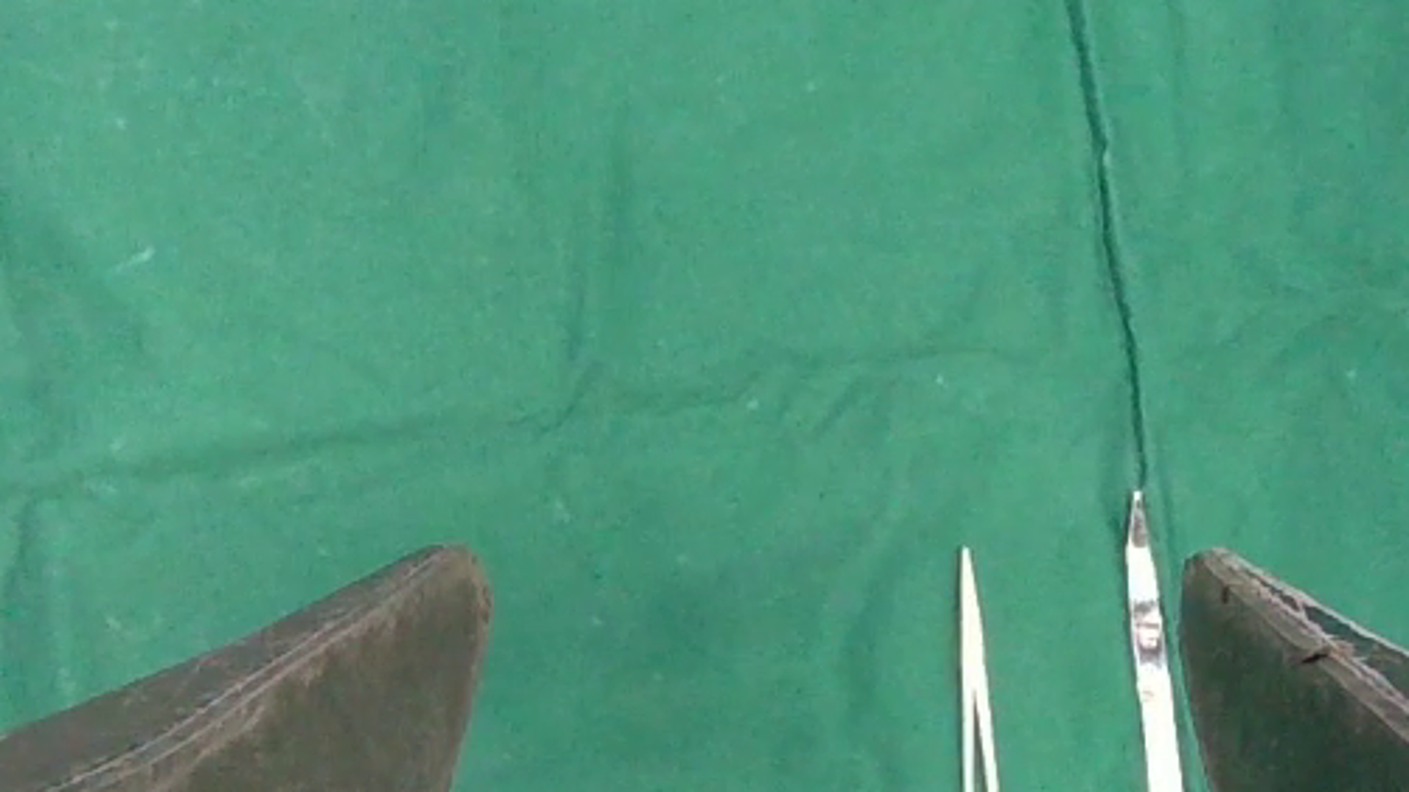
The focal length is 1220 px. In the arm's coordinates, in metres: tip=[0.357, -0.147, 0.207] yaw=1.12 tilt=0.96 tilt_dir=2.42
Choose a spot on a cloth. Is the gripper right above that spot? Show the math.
Cloth: pixel (501, 150)
Spot straight below the gripper: (602, 513)
Offset right in the picture ≈ -0.028 m
Offset up in the picture ≈ 0.097 m
Picture right, in the arm's axes = (cos(yaw), sin(yaw)) = (cos(1.12), sin(1.12)) = (0.436, 0.900)
Picture up, in the arm's axes = (-sin(yaw), cos(yaw)) = (-0.900, 0.436)
Move = offset right × picture right + offset up × picture up = -0.028 × (0.436, 0.900) + 0.097 × (-0.900, 0.436) = (-0.100, 0.017) m
New position = tip + move = (0.357, -0.147) + (-0.100, 0.017) = (0.257, -0.130) m
Length of the move = √((-0.100)² + 0.017²) = 0.101 m
Lined up (within 0.02 m)? 0.101 ≥ 0.02, so no
